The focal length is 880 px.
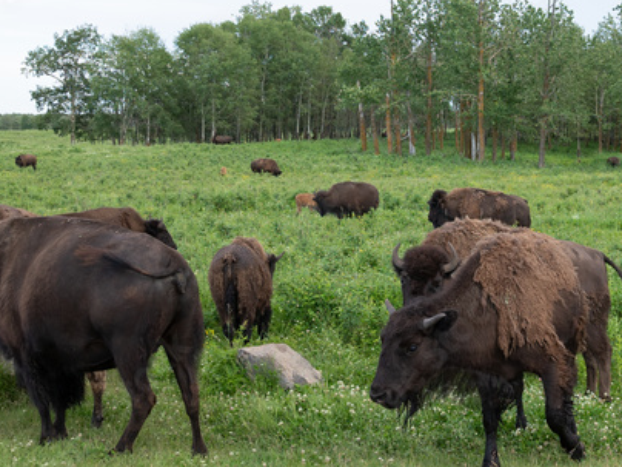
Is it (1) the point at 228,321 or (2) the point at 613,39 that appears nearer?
(1) the point at 228,321

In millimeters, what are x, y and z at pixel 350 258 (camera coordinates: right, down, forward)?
(733, 431, 15877)

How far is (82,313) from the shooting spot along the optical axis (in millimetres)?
8628

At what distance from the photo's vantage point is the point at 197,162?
50109 mm

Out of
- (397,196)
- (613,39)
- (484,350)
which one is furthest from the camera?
(613,39)

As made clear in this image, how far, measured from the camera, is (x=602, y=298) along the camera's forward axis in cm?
820

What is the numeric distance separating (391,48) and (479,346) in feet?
172

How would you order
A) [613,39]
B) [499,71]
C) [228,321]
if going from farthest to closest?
[613,39]
[499,71]
[228,321]

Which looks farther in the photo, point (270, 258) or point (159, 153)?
point (159, 153)

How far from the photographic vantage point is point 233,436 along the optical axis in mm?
9087

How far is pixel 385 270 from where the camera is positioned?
1476 centimetres

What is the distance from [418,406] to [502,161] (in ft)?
161

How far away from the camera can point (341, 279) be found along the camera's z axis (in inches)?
541

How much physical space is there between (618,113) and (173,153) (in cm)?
3457

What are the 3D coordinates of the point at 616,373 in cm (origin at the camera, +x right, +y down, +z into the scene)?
(345, 161, 962)

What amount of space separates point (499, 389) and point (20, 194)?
2538cm

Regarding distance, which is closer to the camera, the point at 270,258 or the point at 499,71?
the point at 270,258

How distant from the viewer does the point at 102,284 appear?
8.48 metres

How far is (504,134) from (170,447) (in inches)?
2209

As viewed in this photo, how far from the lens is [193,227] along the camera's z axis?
21.9 m

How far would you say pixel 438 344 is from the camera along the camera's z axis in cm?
723

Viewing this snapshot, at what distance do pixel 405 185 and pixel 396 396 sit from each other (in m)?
27.2

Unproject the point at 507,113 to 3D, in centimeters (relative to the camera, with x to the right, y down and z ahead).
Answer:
(1206, -741, 5283)
